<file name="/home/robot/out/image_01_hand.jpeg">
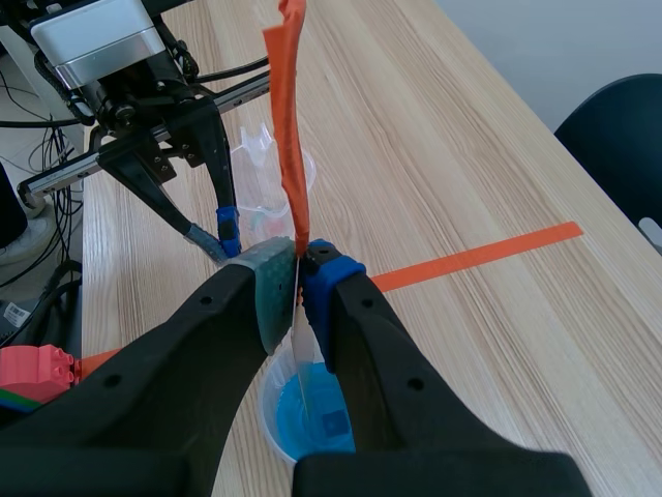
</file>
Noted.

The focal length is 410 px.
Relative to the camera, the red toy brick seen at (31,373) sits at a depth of 13 inches.
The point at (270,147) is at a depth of 20 inches.
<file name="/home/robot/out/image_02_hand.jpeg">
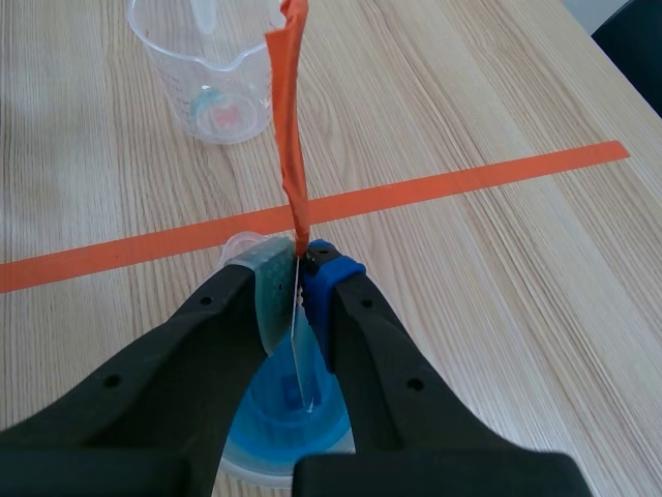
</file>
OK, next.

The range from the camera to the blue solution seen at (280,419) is 8 inches.
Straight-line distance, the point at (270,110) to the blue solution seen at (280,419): 8 inches.
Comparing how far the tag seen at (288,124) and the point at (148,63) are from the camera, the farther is the point at (148,63).
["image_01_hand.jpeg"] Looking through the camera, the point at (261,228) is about 17 inches away.
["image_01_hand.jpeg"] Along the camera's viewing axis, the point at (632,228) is 18 inches out.
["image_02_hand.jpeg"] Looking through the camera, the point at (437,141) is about 13 inches away.
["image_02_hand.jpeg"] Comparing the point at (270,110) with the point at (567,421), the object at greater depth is the point at (270,110).
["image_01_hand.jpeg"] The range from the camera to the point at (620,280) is 16 inches.
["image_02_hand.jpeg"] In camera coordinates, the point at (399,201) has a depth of 12 inches.
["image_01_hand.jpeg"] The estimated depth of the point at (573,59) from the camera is 31 inches.
